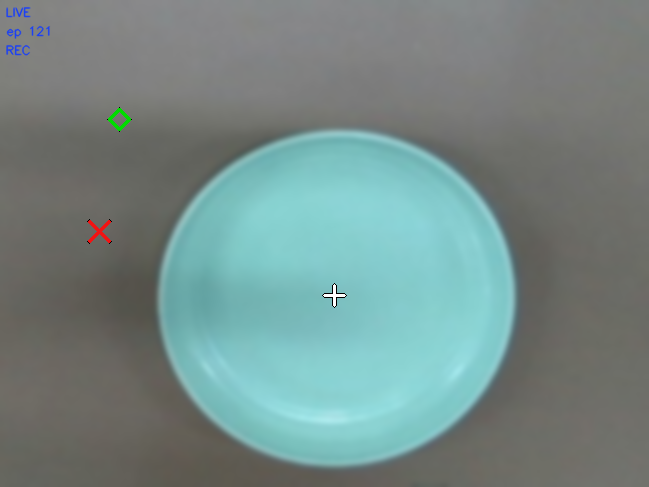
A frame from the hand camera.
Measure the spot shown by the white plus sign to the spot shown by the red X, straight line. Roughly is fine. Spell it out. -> fourteen centimetres
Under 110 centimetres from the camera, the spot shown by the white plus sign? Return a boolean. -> true
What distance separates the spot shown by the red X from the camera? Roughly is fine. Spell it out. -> forty-eight centimetres
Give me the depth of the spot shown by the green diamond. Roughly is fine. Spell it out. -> forty-seven centimetres
